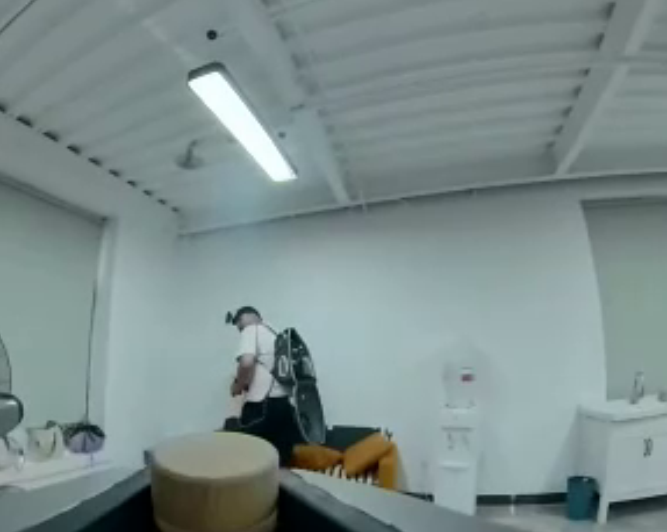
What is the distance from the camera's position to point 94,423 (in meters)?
2.524

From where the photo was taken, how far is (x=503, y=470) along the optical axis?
2.812 m

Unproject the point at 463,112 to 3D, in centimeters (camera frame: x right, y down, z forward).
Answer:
(100.3, -112.7, 265.3)

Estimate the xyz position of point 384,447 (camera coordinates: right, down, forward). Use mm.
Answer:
(448, 1355, 2577)

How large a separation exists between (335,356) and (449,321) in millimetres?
1079

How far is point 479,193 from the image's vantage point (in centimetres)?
346.9

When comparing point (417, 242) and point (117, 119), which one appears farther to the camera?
point (417, 242)

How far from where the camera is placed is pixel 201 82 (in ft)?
5.079

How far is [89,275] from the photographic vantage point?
2.822 m

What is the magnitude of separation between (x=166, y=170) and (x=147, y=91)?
1.081 meters

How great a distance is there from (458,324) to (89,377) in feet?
11.342

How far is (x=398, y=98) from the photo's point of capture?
2468 mm

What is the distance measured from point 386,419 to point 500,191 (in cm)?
234.3

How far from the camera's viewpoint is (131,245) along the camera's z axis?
3144 mm

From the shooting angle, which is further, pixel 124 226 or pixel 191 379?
pixel 191 379

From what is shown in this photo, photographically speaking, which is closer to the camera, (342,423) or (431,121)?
(431,121)

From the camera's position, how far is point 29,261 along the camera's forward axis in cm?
218.9
